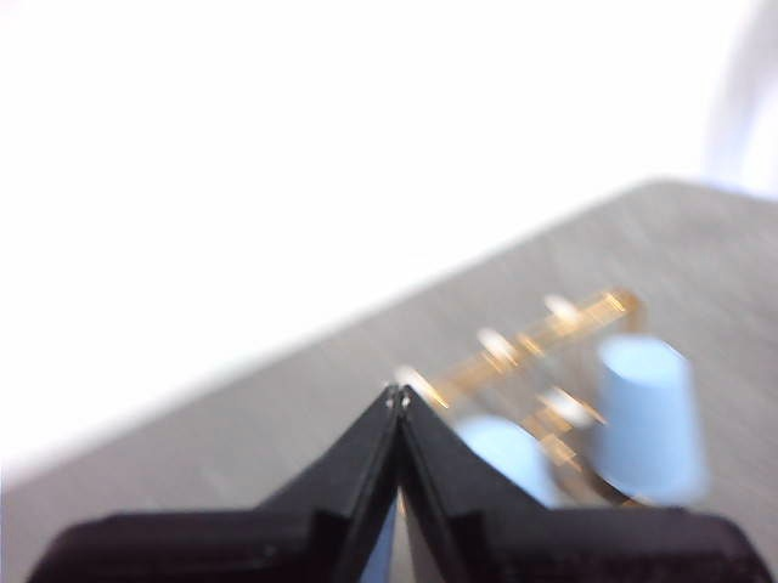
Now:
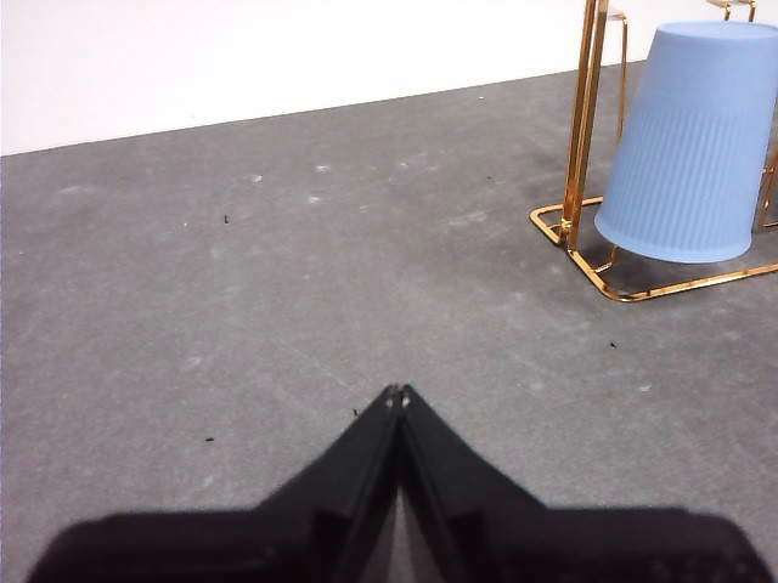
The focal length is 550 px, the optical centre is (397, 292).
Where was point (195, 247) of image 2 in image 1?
out of view
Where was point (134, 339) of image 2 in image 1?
out of view
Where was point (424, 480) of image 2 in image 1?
on the gripper
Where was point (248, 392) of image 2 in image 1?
out of view
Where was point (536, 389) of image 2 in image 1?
out of view
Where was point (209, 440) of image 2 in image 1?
out of view
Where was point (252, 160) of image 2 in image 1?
[144, 483]
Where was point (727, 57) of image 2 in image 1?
hidden
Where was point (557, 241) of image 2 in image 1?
hidden
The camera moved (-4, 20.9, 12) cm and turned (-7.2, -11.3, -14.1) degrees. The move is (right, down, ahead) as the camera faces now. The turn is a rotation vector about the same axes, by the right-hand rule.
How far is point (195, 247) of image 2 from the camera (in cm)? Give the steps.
Match in image 1: out of view, so can't triangulate
Depth ~ 43.0 cm
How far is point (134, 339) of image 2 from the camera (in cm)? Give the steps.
Match in image 1: out of view, so can't triangulate
Depth ~ 34.1 cm
